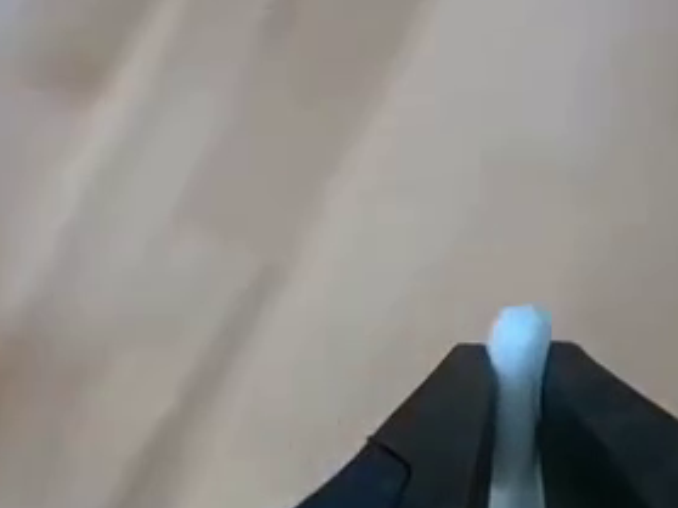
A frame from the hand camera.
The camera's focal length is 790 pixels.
Which is at less depth: the small white garlic bulb at column 516, row 343 or the point at column 295, row 322?
=> small white garlic bulb at column 516, row 343
Which is at less depth: the point at column 47, row 382 or the point at column 523, row 365?
=> point at column 523, row 365
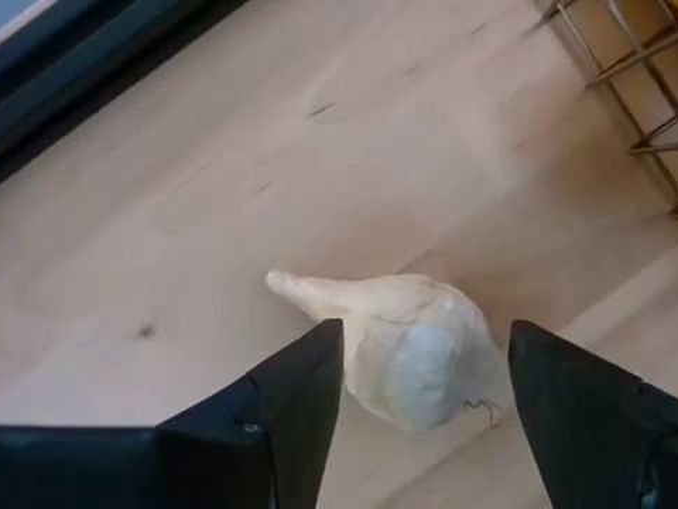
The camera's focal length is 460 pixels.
Which is at less depth: the garlic bulb at column 404, row 351 or the point at column 516, row 103?
=> garlic bulb at column 404, row 351
Which is at less depth: the point at column 480, row 126 or the point at column 386, row 293?
=> point at column 386, row 293
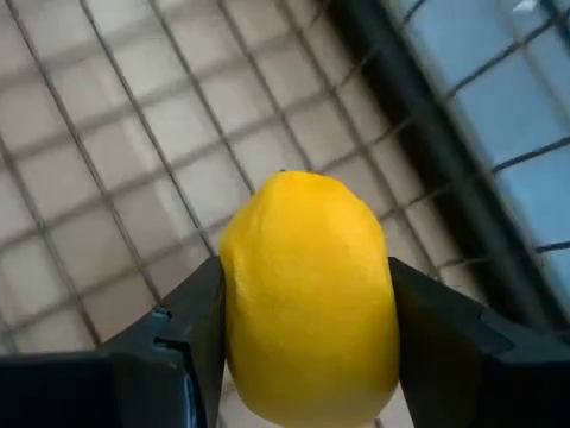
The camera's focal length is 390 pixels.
Which is at less depth: the point at column 409, row 177 or the point at column 239, row 274?
=> point at column 239, row 274
Which is at less depth: the yellow lemon at column 309, row 285 or the point at column 544, row 188?
=> yellow lemon at column 309, row 285
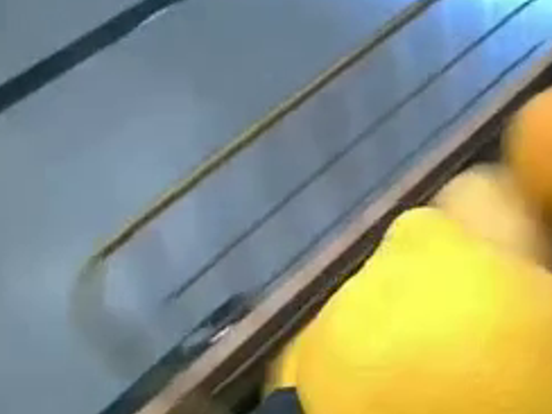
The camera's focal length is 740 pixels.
Which is at less depth: the point at column 288, row 41 or the point at column 55, row 247?
=> point at column 55, row 247
Which is at less depth: the point at column 211, row 410 or the point at column 268, row 5?
=> point at column 211, row 410
